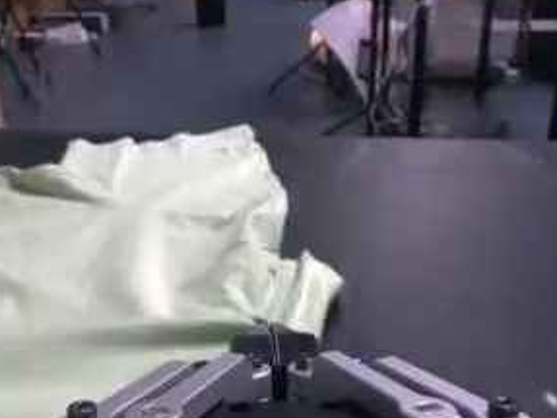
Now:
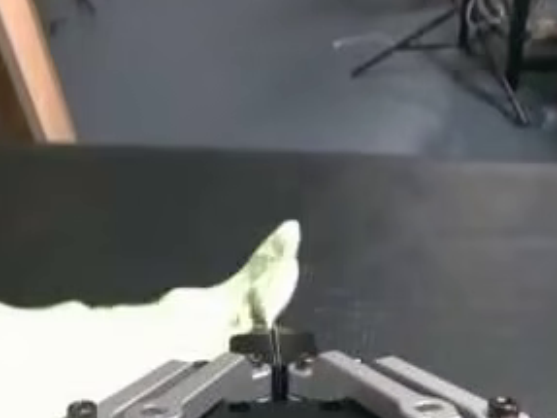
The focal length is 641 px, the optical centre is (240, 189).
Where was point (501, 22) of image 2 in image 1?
[400, 122]
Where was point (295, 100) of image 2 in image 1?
hidden
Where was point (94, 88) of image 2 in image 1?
hidden
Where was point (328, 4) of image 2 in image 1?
[255, 108]
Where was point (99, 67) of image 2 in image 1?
hidden
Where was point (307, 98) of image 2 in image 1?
hidden
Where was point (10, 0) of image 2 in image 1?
out of view
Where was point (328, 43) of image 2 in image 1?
hidden
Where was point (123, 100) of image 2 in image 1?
hidden
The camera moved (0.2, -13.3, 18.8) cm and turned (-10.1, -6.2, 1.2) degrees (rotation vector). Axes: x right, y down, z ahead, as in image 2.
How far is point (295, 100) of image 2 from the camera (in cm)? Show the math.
In image 1: hidden, so can't triangulate
Depth ≈ 218.0 cm
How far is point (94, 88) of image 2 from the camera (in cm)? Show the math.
In image 1: hidden, so can't triangulate
Depth ≈ 245.4 cm
